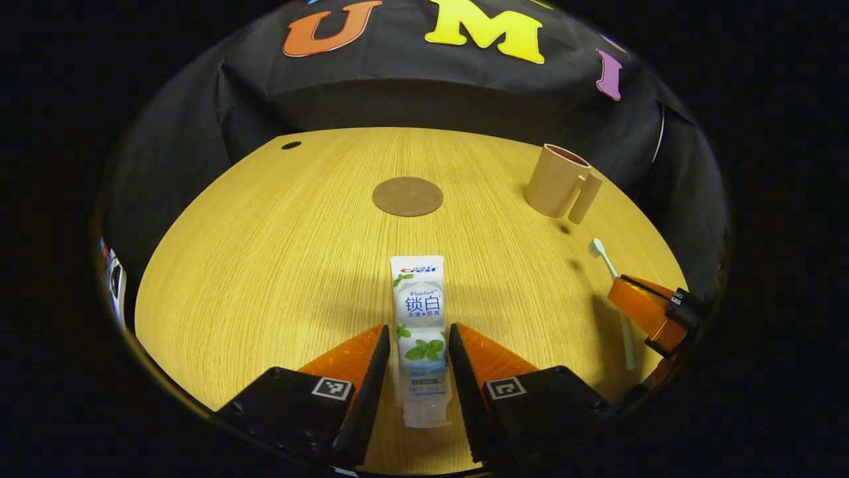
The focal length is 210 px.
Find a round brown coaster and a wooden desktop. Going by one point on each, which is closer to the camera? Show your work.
Round brown coaster: pixel (407, 196), depth ≈ 26.0 cm
Wooden desktop: pixel (278, 245), depth ≈ 18.6 cm
Compare the depths: 18.6 < 26.0
Closer to the camera: wooden desktop
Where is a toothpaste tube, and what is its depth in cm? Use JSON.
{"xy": [419, 332], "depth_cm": 12.6}
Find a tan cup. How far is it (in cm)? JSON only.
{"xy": [556, 180], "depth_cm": 21.5}
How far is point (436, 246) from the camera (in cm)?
20.5
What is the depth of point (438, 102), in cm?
44.0
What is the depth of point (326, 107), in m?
0.42
